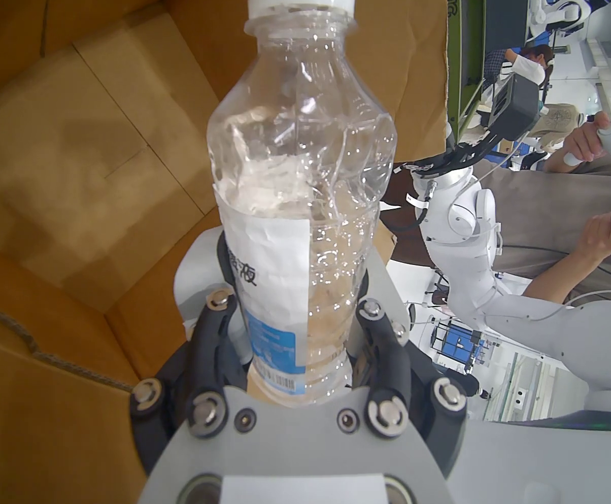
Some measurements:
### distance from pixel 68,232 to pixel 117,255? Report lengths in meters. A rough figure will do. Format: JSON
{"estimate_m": 0.05}

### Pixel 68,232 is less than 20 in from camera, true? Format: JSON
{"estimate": true}

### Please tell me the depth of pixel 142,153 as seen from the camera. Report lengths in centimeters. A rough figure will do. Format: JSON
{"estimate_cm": 27}

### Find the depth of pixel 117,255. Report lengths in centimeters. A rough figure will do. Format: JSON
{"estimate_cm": 27}

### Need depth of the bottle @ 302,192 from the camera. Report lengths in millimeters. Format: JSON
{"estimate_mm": 71}

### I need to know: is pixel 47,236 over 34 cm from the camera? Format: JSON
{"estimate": false}

